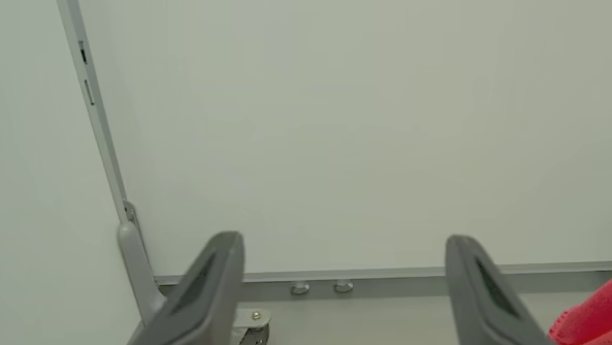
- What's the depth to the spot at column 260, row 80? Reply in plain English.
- The spot at column 260, row 80 has a depth from the camera of 79.7 cm.
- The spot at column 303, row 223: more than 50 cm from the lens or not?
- Yes.
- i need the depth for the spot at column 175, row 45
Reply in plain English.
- In camera coordinates, the spot at column 175, row 45 has a depth of 78.4 cm.
